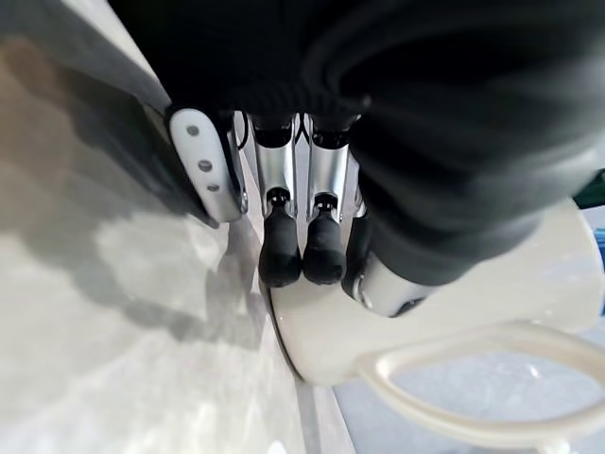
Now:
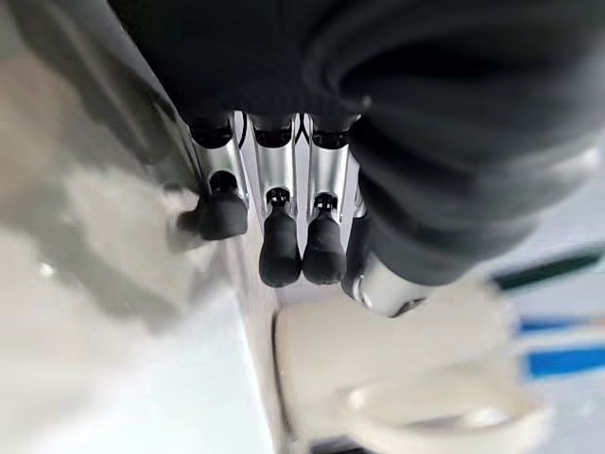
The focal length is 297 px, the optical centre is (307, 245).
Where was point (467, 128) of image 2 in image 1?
on the gripper
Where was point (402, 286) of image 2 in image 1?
on the gripper
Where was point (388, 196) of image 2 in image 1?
on the gripper
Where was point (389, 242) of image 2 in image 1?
on the gripper
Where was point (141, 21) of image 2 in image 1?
on the gripper
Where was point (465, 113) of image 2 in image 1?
on the gripper
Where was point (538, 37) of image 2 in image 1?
on the gripper
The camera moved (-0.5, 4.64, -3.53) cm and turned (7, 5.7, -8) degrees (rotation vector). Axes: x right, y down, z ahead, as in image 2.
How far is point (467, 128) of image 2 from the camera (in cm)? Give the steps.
Same point in image 1: it moves with the camera, so can't triangulate
Depth by eye: about 4.8 cm
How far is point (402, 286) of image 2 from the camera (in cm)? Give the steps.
Same point in image 1: it moves with the camera, so can't triangulate
Depth by eye: about 9.9 cm
